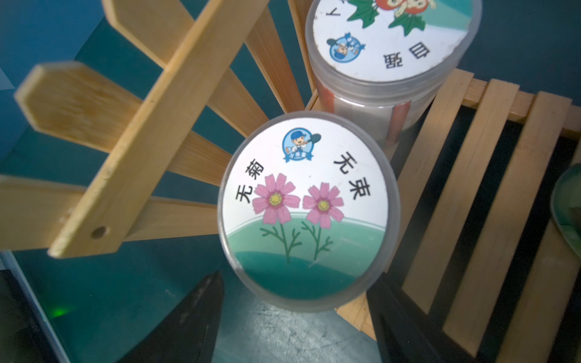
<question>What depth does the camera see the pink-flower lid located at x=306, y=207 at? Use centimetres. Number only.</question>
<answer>9.1</answer>
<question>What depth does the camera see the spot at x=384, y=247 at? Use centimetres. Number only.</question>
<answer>8.1</answer>
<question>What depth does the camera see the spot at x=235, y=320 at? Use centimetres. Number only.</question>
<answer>19.0</answer>
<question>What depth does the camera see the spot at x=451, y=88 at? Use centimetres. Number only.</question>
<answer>17.0</answer>
